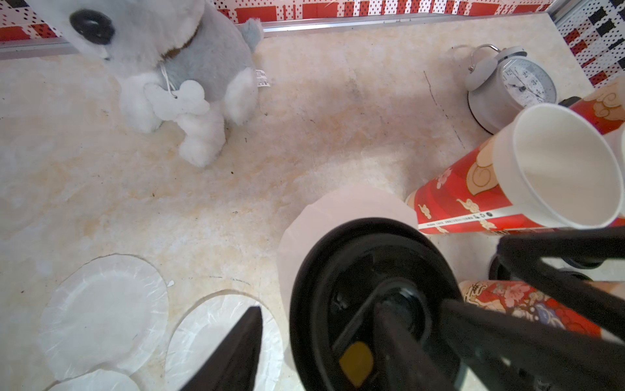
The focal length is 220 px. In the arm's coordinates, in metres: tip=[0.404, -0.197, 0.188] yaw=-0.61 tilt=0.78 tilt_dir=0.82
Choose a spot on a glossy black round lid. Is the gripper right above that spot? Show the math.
Glossy black round lid: at (325, 270)
Spot straight below the gripper: (316, 317)
Error right in the image ≈ 0.004 m
Error up in the image ≈ 0.017 m
Image right, in the arm's axes = (cos(yaw), sin(yaw)) = (cos(-0.61), sin(-0.61)) = (0.820, -0.573)
Image up, in the arm's axes = (-sin(yaw), cos(yaw)) = (0.573, 0.820)
Move = error right × image right + error up × image up = 0.004 × (0.820, -0.573) + 0.017 × (0.573, 0.820) = (0.013, 0.012) m
Goal = tip + move = (0.404, -0.197) + (0.013, 0.012) = (0.417, -0.185) m
Length of the move = √(0.013² + 0.012²) = 0.018 m
Lined up (within 0.02 m)? 0.018 < 0.02, so yes
